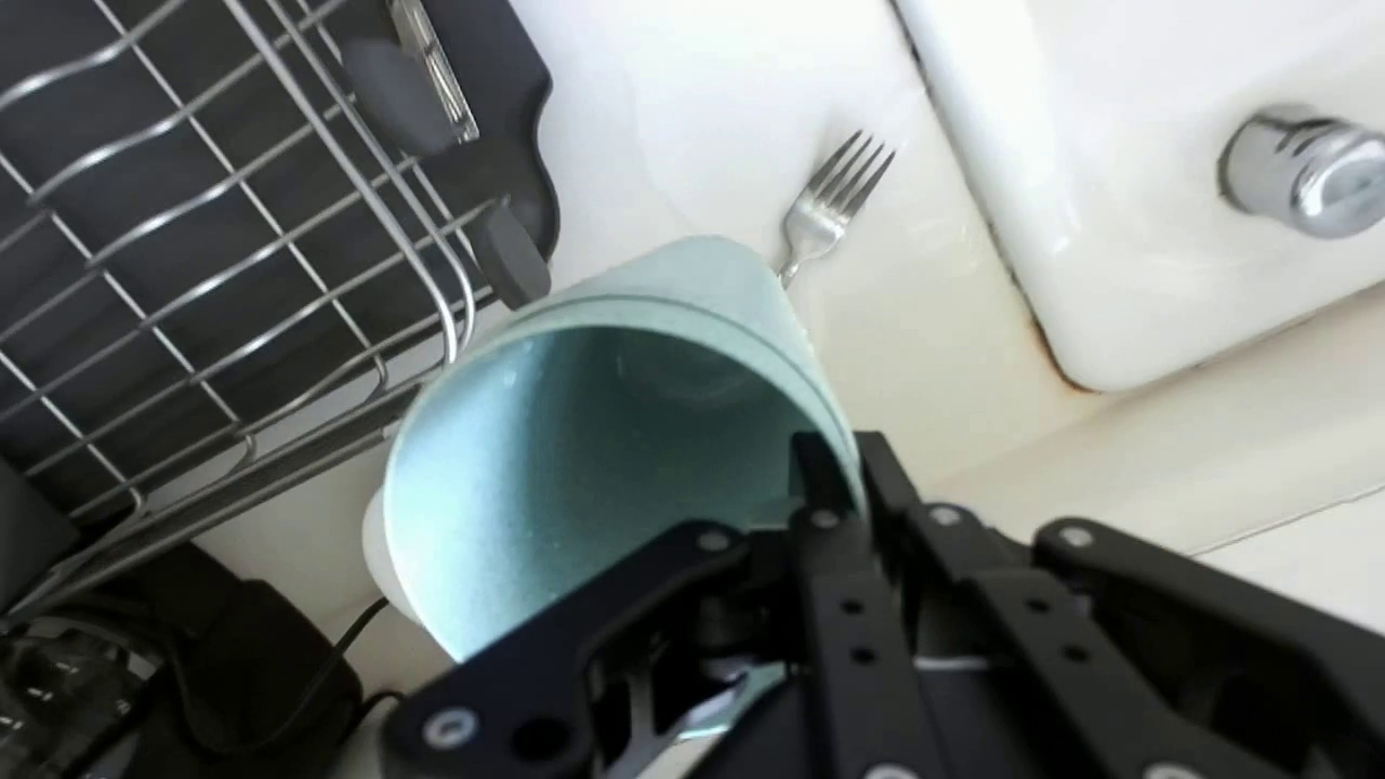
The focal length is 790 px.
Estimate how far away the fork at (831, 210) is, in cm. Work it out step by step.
Actual span ≈ 2.8 cm
Opposite edges: (801, 190), (849, 223)
Apparent span = √((849 - 801)² + (223 - 190)²) = 58 px
Distance from the camera = focal length × actual span / apparent span = 790 × 2.8 / 58 = 38.1 cm
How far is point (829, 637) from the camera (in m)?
0.091
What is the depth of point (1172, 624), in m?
0.106
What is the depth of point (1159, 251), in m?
0.371
